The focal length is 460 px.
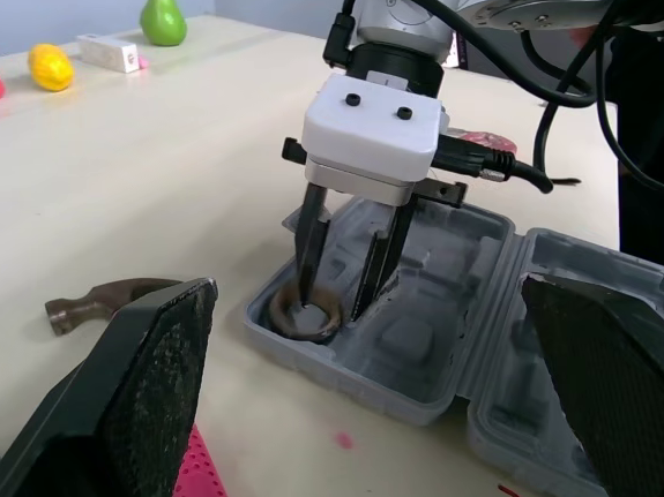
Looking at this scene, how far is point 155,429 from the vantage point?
0.068 meters

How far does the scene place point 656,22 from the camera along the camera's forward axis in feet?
0.695

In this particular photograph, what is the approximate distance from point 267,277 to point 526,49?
0.204m

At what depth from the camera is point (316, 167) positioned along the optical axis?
0.546 feet

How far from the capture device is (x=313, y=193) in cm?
22.0

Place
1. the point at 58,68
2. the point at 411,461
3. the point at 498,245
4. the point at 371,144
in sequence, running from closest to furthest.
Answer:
1. the point at 371,144
2. the point at 411,461
3. the point at 498,245
4. the point at 58,68

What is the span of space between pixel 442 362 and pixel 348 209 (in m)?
0.139

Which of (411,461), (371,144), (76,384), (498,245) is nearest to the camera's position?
(76,384)

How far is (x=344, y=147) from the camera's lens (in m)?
0.156

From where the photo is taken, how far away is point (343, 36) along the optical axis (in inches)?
8.40

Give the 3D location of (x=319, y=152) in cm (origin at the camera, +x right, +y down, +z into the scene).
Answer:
(-0.4, -3.3, 15.9)

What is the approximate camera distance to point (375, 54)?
207 mm

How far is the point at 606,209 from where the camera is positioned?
16.16 inches

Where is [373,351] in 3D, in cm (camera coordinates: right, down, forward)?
(2.2, 5.5, 24.7)

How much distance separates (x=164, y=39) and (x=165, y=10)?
4.3 centimetres

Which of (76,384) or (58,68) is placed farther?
(58,68)

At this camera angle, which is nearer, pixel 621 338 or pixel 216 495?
pixel 621 338

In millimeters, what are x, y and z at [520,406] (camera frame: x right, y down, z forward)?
(92, 77, 222)

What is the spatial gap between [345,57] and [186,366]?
7.03 inches

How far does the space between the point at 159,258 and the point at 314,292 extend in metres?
0.121

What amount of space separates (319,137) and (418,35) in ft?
0.271

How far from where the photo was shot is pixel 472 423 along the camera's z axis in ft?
0.660

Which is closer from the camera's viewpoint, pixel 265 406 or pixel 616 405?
pixel 616 405
